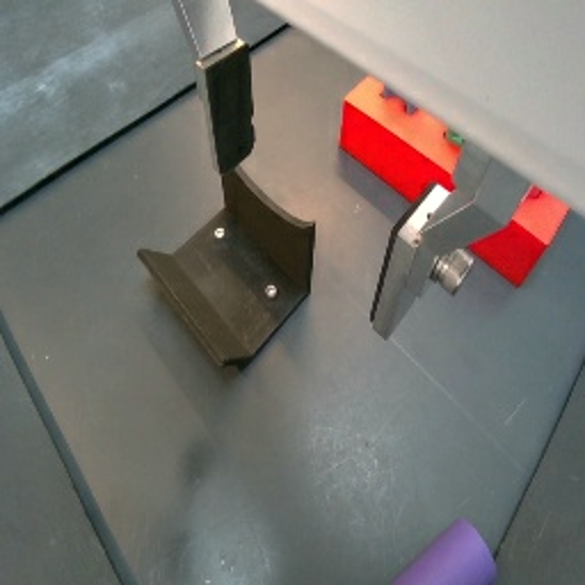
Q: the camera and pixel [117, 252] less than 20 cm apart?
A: No
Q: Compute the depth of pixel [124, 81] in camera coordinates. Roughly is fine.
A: 44 cm
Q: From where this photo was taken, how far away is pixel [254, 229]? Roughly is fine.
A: 35 cm
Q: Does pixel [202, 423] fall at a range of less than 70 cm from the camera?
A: Yes
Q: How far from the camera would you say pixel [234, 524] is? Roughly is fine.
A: 26 cm
